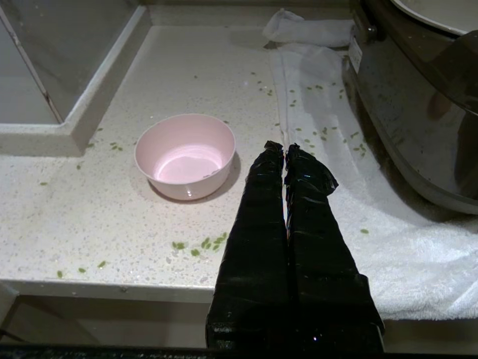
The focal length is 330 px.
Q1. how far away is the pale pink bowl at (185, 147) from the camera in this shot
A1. 17.5 inches

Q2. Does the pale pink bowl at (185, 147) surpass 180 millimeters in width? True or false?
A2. False

